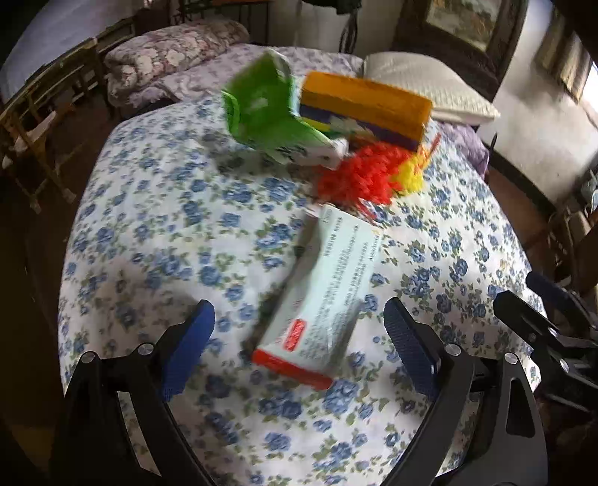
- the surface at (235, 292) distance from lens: 0.140 meters
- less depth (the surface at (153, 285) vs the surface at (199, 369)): the surface at (199, 369)
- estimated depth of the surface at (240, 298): 0.138 meters
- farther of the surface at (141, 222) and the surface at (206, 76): the surface at (206, 76)
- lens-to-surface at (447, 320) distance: 0.137 meters
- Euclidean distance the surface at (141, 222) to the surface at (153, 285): 0.059 meters
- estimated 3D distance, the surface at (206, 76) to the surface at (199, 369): 0.999 meters
